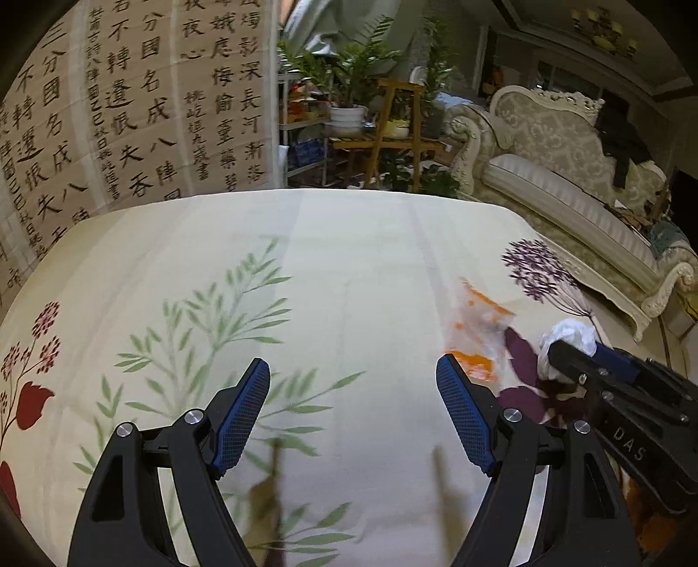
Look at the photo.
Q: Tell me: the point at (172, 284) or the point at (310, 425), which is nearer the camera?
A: point at (310, 425)
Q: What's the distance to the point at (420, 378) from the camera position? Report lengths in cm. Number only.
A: 15.3
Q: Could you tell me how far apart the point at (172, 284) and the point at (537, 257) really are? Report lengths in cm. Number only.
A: 37.0
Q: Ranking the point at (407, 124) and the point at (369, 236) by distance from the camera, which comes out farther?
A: point at (407, 124)
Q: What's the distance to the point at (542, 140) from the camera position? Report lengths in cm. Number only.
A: 131.2
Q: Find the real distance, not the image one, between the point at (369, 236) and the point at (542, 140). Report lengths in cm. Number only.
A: 198.9
